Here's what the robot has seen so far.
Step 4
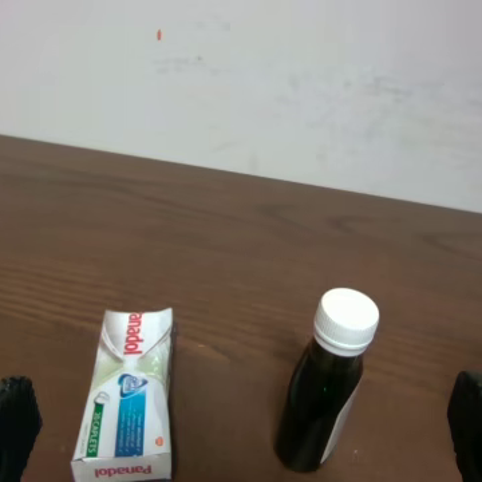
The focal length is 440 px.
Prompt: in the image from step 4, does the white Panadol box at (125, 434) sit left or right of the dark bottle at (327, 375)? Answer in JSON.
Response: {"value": "left"}

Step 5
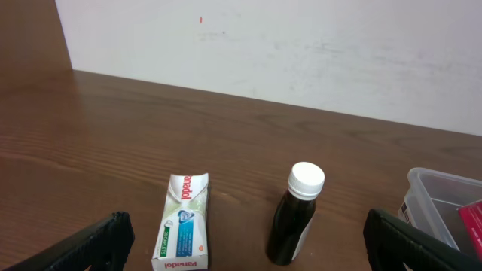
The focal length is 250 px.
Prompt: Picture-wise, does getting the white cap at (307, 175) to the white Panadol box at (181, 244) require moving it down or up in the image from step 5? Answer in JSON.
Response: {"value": "down"}

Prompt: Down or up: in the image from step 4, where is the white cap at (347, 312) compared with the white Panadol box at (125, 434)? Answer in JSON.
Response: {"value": "up"}

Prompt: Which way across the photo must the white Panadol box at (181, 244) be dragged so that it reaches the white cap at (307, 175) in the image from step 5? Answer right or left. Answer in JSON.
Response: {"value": "right"}

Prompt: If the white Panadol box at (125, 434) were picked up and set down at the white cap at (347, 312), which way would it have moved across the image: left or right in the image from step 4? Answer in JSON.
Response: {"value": "right"}

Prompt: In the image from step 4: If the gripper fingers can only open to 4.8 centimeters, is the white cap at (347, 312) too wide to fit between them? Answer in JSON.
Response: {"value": false}

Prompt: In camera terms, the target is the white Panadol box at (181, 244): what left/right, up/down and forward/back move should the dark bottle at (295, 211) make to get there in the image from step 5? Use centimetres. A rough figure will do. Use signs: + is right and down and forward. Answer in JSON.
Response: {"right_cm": -11, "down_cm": 4, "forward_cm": 1}

